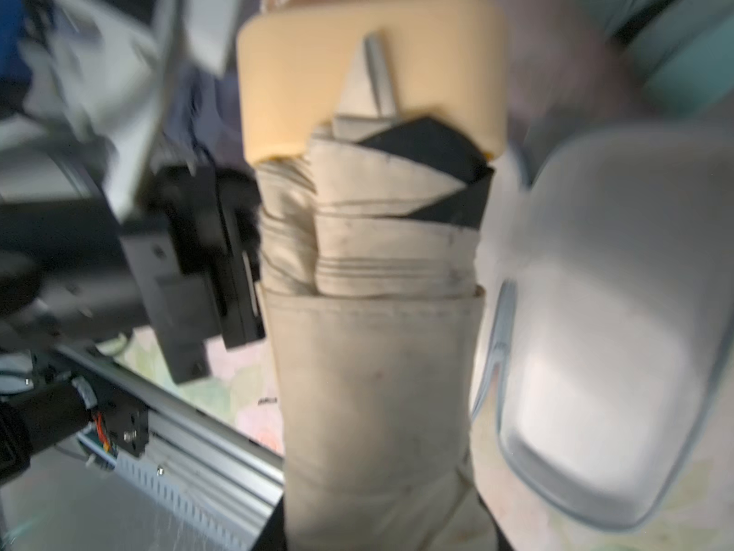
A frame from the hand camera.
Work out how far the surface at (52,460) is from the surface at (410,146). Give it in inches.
26.9 in.
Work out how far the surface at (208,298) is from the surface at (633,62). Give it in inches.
8.4 in.
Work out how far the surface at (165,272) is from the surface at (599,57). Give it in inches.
8.4 in.
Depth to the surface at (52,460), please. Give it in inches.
18.1 in.
